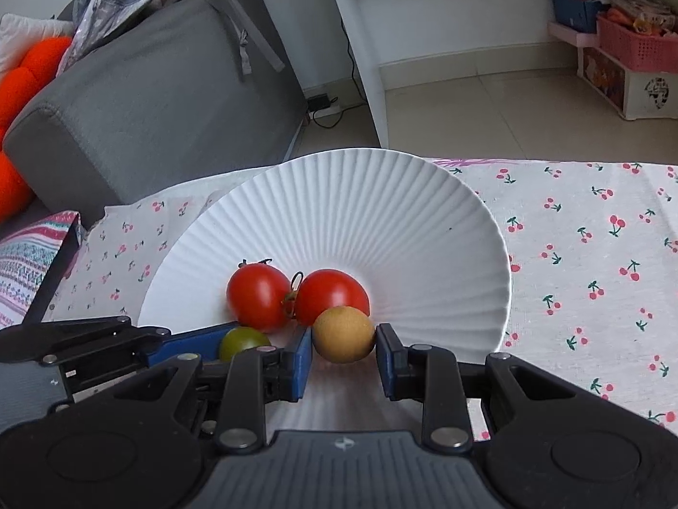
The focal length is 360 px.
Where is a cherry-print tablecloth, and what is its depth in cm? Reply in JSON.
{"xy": [610, 259], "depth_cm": 17.3}
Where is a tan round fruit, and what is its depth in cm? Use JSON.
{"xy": [343, 333], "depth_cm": 13.9}
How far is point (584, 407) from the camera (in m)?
0.06
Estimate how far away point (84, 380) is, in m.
0.12
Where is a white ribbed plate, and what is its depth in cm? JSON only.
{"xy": [393, 220], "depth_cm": 21.2}
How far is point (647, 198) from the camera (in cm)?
18.5
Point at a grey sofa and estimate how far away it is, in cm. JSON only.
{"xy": [153, 80], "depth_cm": 43.9}
